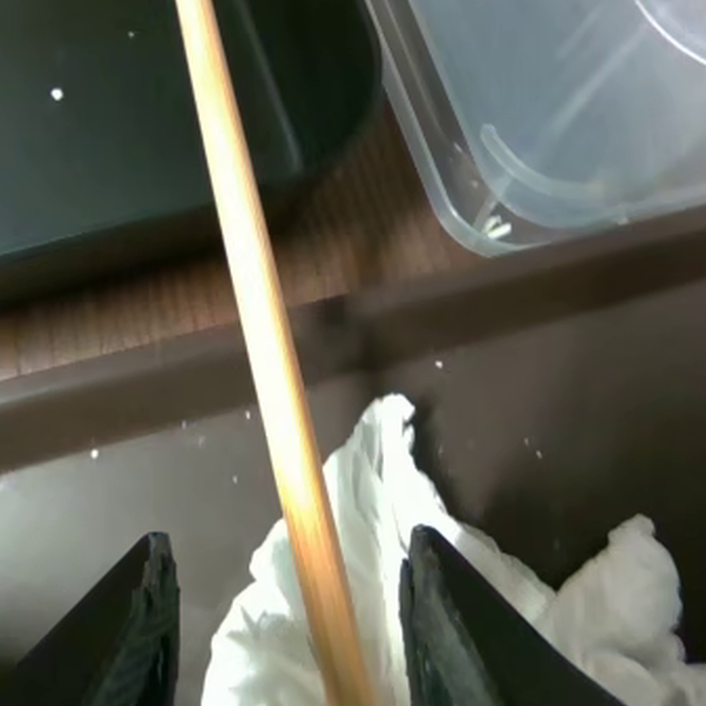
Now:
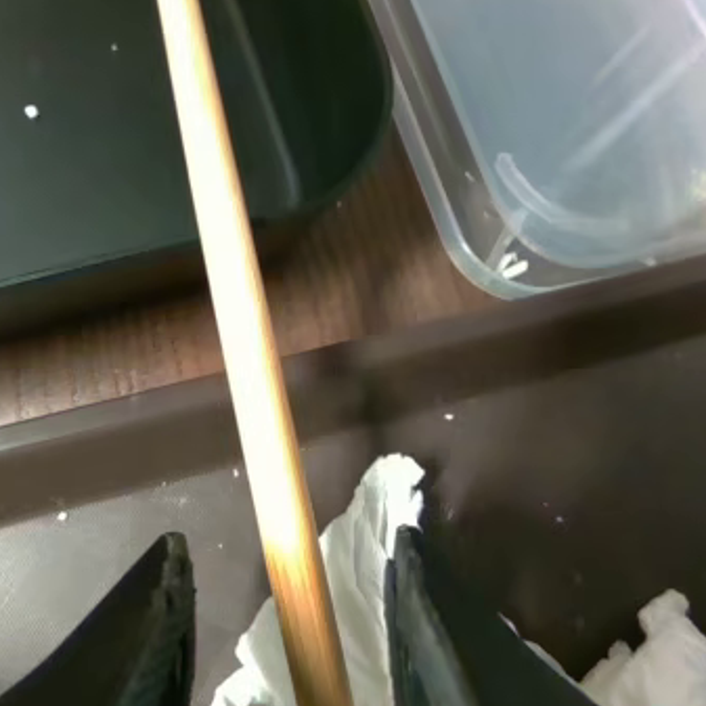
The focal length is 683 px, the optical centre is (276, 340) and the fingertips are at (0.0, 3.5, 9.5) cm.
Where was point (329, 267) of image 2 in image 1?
[330, 231]
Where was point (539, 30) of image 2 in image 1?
[513, 14]
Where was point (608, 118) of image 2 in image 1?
[572, 92]
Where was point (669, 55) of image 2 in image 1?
[619, 36]
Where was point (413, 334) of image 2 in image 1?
[407, 287]
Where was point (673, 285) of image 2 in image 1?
[644, 242]
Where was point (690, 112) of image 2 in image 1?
[641, 85]
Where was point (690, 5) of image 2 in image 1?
out of view
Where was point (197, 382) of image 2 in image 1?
[212, 334]
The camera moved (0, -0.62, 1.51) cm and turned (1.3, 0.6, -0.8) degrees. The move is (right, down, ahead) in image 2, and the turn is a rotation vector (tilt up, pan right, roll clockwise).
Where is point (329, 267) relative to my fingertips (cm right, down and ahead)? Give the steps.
In image 1: (330, 231)
Lens distortion: small
With the camera's turn undone = (330, 231) rotated by (-1.3, -0.6, 0.8) degrees = (324, 248)
Disparity in y = 248 − 267 = -19 px
Pixels from centre = 248 − 340 = -92 px
Depth = (focal length × move down − pixels from centre × move ahead) / disparity = (683 × (-0.62) − (-92) × 1.51) / (-19) = (-423.46 − (-138.92)) / (-19) = -284.54 / (-19) = 15.0 cm
Right of the camera = (x − centre x) × depth / focal length = (329 − 276) × 15.0 / 683 = 1.2 cm
Down from the camera = (y − centre y) × depth / focal length = (267 − 340) × 15.0 / 683 = -1.6 cm
From the fingertips = (right, down, depth) − fingertips = (1.2, -1.6, 15.0) − (0.0, 3.5, 9.5) = (1.2, -5.1, 5.5) cm
Would the fingertips close on that exact spot? no
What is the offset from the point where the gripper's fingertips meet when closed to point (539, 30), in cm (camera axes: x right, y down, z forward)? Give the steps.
In image 1: (513, 14)
Lens distortion: small
With the camera's turn undone = (513, 14) rotated by (-1.3, -0.6, 0.8) degrees = (507, 37)
Disparity in x = 507 − 539 = -32 px
Pixels from centre = 507 − 276 = 231 px
Depth = (focal length × move right − pixels from centre × move ahead) / disparity = (683 × 0 − 231 × 1.51) / (-32) = (0 − 348.81) / (-32) = -348.81 / (-32) = 10.9 cm
Right of the camera = (x − centre x) × depth / focal length = (539 − 276) × 10.9 / 683 = 4.2 cm
Down from the camera = (y − centre y) × depth / focal length = (30 − 340) × 10.9 / 683 = -4.9 cm
From the fingertips = (right, down, depth) − fingertips = (4.2, -4.9, 10.9) − (0.0, 3.5, 9.5) = (4.2, -8.4, 1.4) cm
Would the fingertips close on that exact spot? no
